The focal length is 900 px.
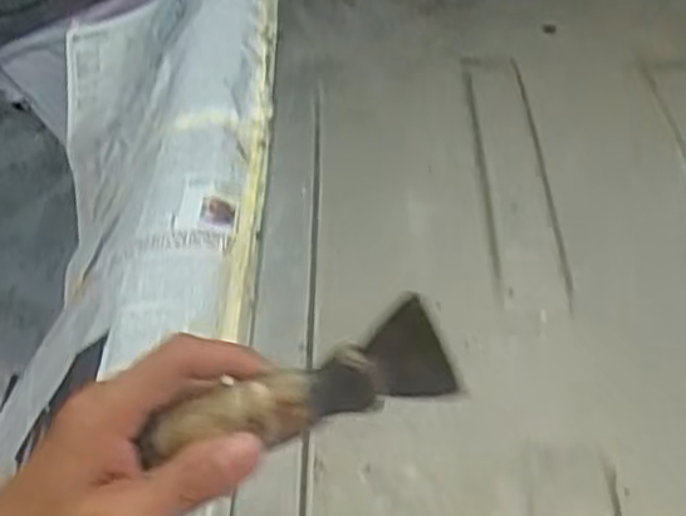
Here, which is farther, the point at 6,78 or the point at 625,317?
the point at 6,78

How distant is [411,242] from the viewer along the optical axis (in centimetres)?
59.5

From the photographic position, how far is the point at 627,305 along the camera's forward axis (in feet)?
1.83

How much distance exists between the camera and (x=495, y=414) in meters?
0.49

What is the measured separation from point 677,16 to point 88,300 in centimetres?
66.9

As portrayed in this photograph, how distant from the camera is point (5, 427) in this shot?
66.8cm

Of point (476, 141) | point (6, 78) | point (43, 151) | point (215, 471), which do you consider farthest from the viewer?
point (43, 151)

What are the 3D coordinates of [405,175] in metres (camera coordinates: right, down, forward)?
(0.045, -0.060, 0.645)

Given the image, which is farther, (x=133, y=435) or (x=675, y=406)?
(x=675, y=406)

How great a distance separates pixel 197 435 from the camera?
361 millimetres

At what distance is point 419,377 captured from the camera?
38.4 centimetres

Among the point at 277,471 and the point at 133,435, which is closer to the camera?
the point at 133,435

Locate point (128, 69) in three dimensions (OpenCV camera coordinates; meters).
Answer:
(-0.302, -0.265, 1.266)

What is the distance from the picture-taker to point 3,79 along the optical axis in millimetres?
1401

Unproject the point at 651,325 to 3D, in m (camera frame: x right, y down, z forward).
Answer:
(0.185, 0.041, 0.540)

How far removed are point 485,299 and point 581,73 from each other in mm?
383

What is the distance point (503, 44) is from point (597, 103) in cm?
10.2

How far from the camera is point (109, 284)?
58.5 cm

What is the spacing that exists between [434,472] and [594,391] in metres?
0.11

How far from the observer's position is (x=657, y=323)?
1.782ft

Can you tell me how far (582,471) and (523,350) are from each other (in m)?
0.08

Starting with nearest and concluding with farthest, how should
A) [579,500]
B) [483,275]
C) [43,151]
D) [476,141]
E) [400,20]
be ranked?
[579,500] < [483,275] < [476,141] < [400,20] < [43,151]

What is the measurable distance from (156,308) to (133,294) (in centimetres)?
1.8
